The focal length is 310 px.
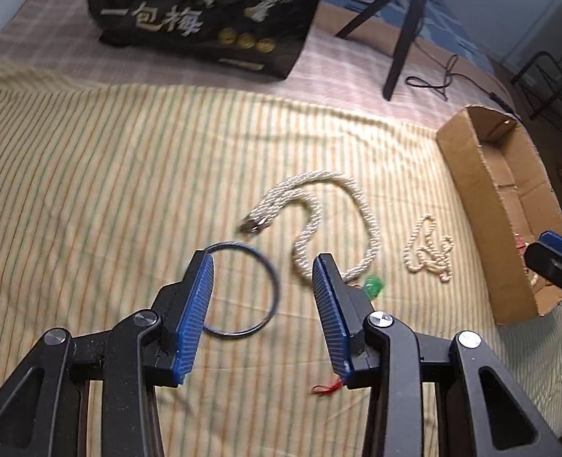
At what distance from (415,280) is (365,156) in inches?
5.18

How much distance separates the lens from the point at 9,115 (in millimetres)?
189

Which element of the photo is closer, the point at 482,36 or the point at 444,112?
the point at 444,112

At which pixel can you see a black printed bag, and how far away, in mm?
(205, 2), 225 mm

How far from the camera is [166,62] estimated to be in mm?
270

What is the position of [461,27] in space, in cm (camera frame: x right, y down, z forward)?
(57.9, -58.6, 67.9)

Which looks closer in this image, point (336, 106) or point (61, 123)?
point (61, 123)

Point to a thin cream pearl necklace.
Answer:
(430, 251)

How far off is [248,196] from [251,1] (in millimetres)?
181

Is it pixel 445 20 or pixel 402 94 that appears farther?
pixel 445 20

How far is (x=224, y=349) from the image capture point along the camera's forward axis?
0.658 ft

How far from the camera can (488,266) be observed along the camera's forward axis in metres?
0.29

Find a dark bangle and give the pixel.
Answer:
[255, 291]

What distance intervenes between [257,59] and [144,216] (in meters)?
0.20

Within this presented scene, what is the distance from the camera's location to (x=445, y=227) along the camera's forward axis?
0.30 metres

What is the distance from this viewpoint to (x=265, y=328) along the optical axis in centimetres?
21.4

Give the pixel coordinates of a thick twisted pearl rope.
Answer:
(312, 210)

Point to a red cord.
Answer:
(372, 286)

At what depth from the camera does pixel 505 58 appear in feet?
4.95

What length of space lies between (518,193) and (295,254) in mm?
382

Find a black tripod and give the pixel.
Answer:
(405, 17)

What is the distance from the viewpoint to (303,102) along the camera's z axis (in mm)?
293

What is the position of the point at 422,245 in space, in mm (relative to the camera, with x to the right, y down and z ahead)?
(140, 21, 281)
